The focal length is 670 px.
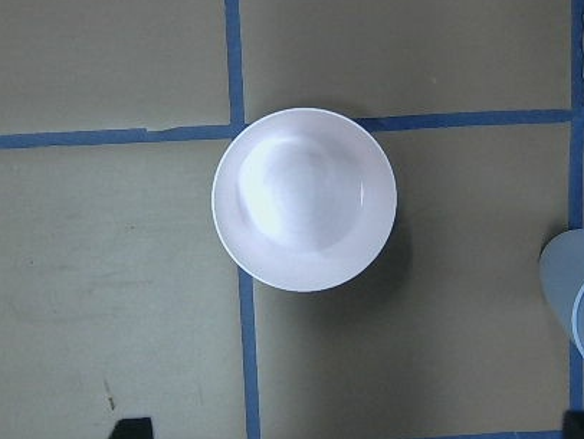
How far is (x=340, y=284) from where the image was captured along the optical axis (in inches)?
17.44

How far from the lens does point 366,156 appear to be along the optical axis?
44.4 cm

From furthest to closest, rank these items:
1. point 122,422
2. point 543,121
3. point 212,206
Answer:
1. point 543,121
2. point 212,206
3. point 122,422

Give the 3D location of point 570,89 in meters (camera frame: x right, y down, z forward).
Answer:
(0.196, -0.091, 0.464)

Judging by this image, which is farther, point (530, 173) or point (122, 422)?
point (530, 173)

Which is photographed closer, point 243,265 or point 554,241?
point 243,265

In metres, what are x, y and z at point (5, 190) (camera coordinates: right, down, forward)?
(-0.202, -0.020, 0.473)

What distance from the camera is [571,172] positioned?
1.552 ft

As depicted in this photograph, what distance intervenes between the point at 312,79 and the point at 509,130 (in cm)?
14.4

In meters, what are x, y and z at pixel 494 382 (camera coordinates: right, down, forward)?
(0.149, 0.120, 0.496)

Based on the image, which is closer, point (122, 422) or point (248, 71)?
point (122, 422)

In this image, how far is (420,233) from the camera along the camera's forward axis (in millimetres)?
479

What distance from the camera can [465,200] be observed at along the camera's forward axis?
47.6 centimetres

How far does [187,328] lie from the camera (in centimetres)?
48.9

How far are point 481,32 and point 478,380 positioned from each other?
0.252 meters

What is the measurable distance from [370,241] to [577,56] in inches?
7.73

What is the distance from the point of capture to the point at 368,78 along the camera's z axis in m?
0.463

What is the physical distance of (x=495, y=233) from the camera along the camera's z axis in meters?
0.480

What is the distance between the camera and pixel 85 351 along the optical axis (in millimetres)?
491

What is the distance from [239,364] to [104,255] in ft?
0.413

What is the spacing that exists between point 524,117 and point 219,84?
0.216 meters

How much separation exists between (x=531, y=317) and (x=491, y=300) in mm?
33

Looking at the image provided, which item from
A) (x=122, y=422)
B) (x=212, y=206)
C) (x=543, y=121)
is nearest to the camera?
(x=122, y=422)
